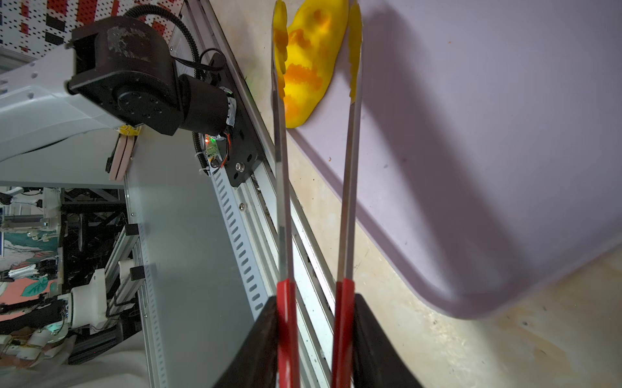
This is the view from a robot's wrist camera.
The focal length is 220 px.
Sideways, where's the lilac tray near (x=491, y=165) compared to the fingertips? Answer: 109 mm right
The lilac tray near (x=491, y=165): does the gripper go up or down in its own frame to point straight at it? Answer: up
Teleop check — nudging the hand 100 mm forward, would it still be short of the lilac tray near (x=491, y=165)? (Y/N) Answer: N
